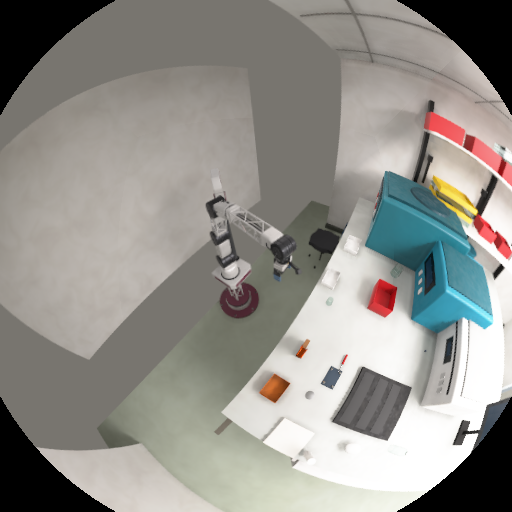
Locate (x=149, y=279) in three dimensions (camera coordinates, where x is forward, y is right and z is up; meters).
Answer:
(2.505, -1.747, -0.385)

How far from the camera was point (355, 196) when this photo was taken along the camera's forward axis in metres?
2.532

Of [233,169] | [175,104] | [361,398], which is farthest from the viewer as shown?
[233,169]

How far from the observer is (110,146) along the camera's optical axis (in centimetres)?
122.9

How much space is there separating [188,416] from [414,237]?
3.117m

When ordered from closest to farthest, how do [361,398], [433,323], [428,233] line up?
[361,398]
[433,323]
[428,233]

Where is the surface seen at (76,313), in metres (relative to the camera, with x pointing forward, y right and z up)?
(1.467, -2.562, -0.821)

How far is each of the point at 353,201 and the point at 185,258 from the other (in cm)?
314.9

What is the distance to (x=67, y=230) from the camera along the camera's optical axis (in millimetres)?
1167

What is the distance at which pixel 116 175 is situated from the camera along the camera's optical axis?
1.473m

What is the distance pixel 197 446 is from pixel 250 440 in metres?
0.648

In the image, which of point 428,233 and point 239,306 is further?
point 239,306

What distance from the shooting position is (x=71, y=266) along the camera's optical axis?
4.327ft

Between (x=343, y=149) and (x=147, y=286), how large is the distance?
383.2cm

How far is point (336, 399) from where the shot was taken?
81.1cm

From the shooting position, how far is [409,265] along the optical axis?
4.506 feet

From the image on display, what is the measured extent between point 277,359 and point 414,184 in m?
2.434

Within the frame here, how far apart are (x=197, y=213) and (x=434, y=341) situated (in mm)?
3598

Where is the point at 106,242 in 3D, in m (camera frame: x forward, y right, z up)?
(1.691, -1.931, 0.174)

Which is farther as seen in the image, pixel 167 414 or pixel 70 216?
pixel 167 414

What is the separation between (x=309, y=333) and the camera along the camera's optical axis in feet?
3.852

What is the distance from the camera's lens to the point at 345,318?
3.960 ft

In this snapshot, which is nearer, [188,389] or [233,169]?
[188,389]
